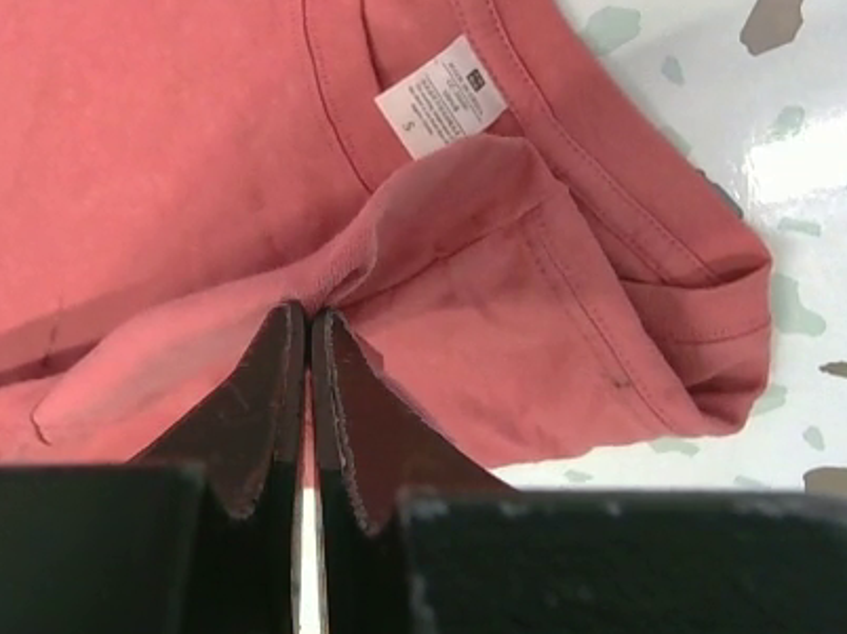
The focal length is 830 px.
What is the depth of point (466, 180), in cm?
21.6
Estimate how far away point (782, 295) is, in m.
0.235
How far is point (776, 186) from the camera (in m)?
0.225
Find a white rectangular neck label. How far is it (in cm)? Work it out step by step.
Pixel: (443, 95)
Opposite edges: (397, 132), (487, 73)
Size in pixels = √((487 - 397)² + (132 - 73)²) = 108 px
Real size ≈ 3.1 cm
Depth = focal length × real size / size in pixels = 830 × 3.1 / 108 = 23.8 cm
